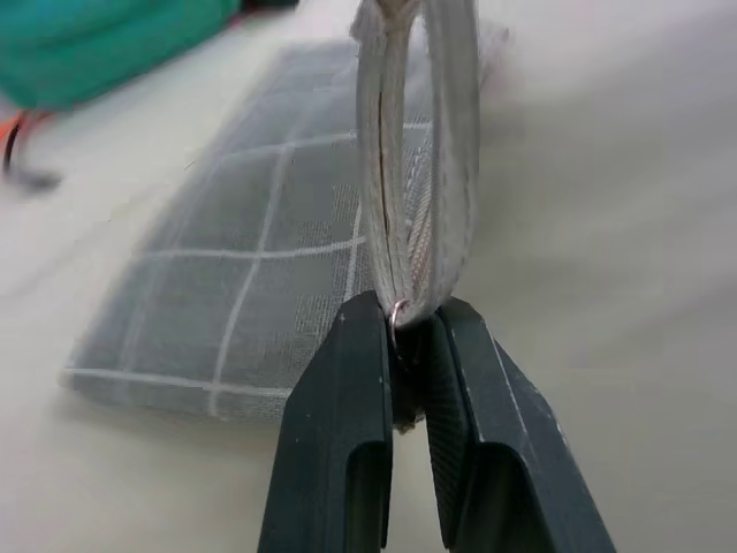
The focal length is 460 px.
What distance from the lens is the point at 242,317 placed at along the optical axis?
155 millimetres

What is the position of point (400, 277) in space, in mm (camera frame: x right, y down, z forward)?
(7, 0, 87)

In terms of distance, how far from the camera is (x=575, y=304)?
0.139m

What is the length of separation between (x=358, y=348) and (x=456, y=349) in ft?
0.049

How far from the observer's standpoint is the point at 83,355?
7.13 inches

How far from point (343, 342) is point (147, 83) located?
0.465m

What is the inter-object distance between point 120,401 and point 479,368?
0.145 meters

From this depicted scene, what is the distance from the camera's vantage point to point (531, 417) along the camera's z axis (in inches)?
2.38

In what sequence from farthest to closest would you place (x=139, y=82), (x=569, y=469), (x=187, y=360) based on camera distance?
(x=139, y=82) > (x=187, y=360) > (x=569, y=469)

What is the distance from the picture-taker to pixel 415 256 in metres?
0.099

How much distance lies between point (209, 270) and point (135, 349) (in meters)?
0.040

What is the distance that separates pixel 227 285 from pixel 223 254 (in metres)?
0.017

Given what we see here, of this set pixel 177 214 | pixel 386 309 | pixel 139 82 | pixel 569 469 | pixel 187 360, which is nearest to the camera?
pixel 569 469

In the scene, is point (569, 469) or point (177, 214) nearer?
point (569, 469)

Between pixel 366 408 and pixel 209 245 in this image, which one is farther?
pixel 209 245

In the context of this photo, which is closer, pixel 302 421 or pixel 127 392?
pixel 302 421

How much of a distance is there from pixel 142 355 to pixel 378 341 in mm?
126

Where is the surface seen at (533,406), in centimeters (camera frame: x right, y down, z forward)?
(2.3, 1.8, 6.2)

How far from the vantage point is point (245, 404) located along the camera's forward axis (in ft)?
0.453

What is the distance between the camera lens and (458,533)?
0.216 ft

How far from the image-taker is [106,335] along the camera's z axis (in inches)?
7.12

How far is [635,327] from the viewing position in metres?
0.128

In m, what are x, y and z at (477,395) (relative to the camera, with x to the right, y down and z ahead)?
(0.015, 0.016, 0.062)
